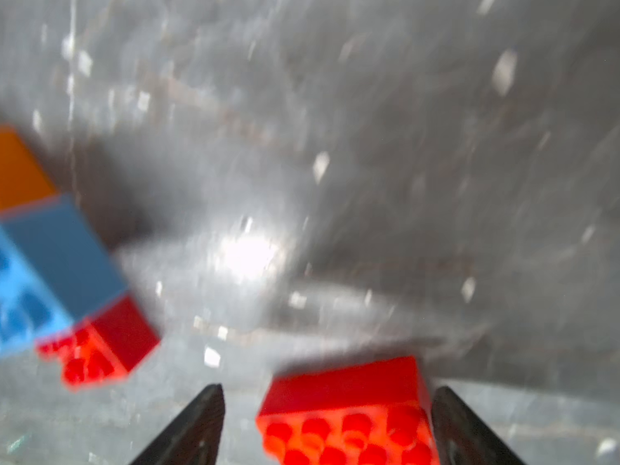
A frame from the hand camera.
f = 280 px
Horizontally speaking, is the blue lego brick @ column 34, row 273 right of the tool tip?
no
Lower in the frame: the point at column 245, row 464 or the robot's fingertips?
the point at column 245, row 464
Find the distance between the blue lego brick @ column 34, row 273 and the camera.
~2.8 inches
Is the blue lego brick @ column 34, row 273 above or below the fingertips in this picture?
above
